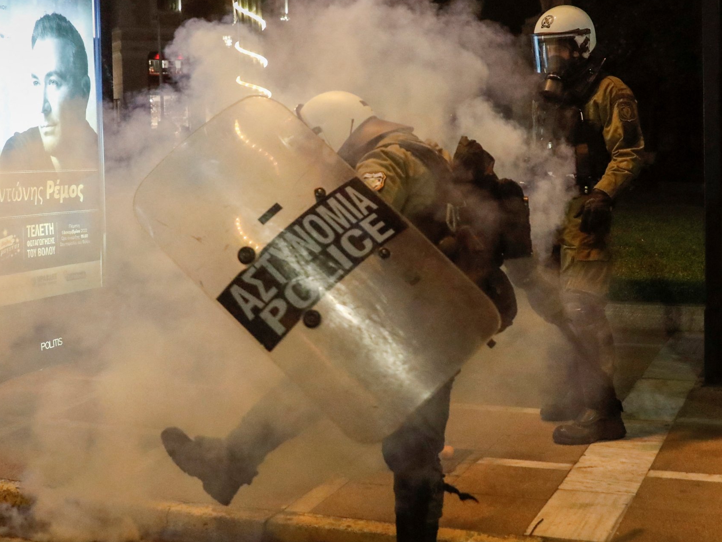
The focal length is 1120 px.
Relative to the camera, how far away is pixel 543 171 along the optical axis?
5874mm

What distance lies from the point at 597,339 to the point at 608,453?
549mm

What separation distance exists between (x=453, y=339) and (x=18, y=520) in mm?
2281

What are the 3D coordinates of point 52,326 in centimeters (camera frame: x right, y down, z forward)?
(-198, 35, 717)

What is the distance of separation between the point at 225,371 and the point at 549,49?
247 centimetres

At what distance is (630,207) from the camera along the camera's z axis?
63.6 ft

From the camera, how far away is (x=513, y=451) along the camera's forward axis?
5219mm

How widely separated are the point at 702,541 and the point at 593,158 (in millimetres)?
2043

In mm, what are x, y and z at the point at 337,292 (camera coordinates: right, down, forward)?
(-66, 62, 3208)

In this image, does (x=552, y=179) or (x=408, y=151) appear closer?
(x=408, y=151)

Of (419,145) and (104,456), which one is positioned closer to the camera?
(419,145)

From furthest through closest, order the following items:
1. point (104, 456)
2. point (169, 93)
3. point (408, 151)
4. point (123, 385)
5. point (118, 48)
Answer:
point (118, 48)
point (169, 93)
point (123, 385)
point (104, 456)
point (408, 151)

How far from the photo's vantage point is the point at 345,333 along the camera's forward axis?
319 centimetres

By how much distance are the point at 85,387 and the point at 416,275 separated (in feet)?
12.6

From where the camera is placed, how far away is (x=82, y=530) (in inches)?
172

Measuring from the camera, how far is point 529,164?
608cm

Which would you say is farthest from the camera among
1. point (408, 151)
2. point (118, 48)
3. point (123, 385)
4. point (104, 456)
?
point (118, 48)

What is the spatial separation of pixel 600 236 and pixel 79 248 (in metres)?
3.62

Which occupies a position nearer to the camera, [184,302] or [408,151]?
[408,151]

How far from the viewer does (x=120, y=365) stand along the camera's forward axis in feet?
21.8

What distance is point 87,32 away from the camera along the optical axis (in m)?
7.30

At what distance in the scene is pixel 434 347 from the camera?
10.7 ft

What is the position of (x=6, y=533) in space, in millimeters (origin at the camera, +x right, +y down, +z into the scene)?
(-1422, 1050, 4493)
